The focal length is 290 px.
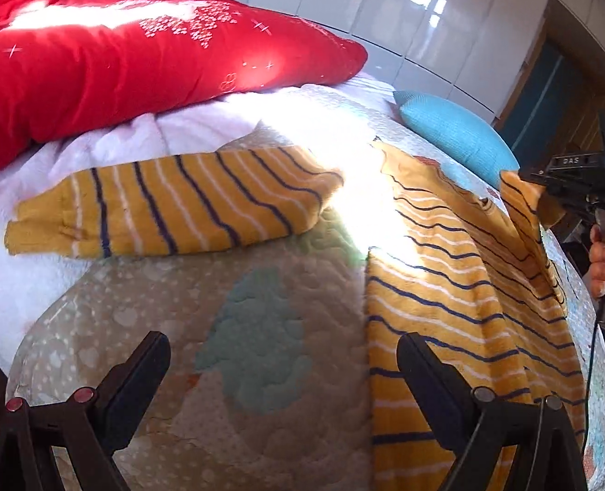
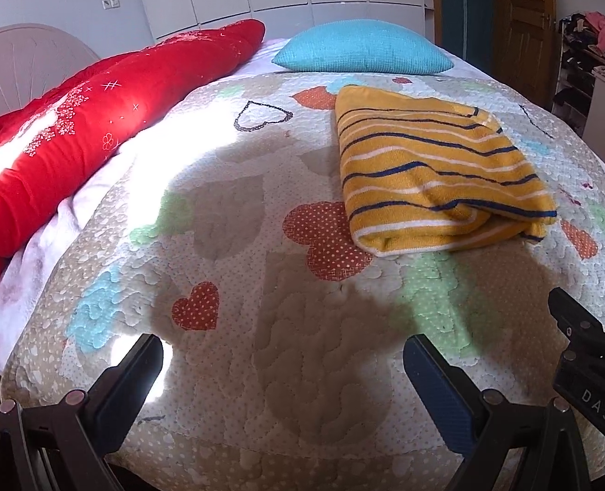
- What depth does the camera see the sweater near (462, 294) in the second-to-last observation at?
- 24.4 cm
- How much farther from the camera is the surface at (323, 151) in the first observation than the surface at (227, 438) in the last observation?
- 22.7 cm
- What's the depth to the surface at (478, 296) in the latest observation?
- 18.0 cm
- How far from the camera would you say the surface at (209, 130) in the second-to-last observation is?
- 31.4 cm
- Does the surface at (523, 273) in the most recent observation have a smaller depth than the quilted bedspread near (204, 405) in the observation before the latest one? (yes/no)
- no
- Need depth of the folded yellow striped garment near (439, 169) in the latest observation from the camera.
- 22.3 cm
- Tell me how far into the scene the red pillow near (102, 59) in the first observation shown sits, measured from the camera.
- 18.2 cm
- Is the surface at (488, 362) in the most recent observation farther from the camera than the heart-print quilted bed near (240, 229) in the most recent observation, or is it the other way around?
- the heart-print quilted bed near (240, 229) in the most recent observation
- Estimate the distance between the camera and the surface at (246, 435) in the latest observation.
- 14.1 cm
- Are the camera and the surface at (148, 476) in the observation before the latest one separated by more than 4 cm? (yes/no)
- yes
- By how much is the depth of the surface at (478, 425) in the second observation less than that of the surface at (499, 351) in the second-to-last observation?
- 13.4 cm
